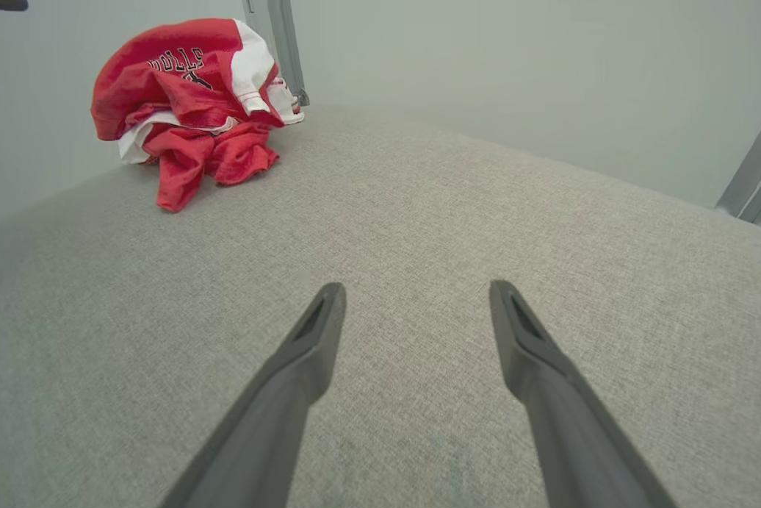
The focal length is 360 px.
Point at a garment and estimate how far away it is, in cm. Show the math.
Pixel: (184, 88)
Opposite edges: (119, 145), (277, 64)
Apparent size = √((277 - 119)² + (145 - 64)²) = 178 px
True size ≈ 16.7 cm
Depth = focal length × true size / apparent size = 360 × 16.7 / 178 = 33.8 cm
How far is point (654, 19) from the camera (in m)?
0.48
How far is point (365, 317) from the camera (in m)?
0.21
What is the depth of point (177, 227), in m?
0.28
